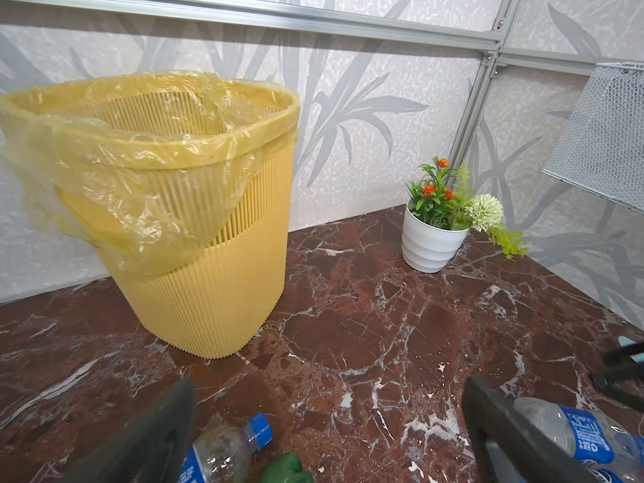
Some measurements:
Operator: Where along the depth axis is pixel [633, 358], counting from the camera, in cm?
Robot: 27.7 cm
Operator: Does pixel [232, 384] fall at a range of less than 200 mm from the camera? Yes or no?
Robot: No
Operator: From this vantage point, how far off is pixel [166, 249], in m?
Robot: 0.223 m
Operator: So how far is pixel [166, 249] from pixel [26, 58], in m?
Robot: 0.349 m
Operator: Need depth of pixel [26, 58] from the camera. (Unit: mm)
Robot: 346 mm
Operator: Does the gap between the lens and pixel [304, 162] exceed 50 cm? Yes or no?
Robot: Yes
